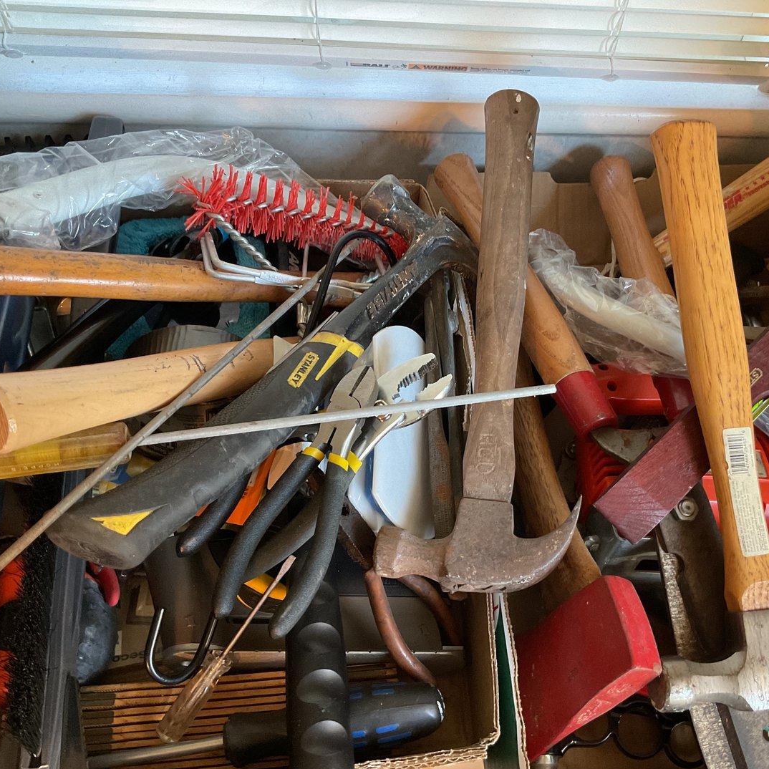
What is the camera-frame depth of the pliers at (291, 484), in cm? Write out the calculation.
Opposite edges: (372, 374), (213, 612)
True size across the view: about 17.8 cm
Size in pixels = sqrt((372 - 213)^2 + (612 - 374)^2) = 286 px
Focal length: about 910 px
Distance = focal length * true size / size in pixels = 910 * 17.8 / 286 = 56.6 cm
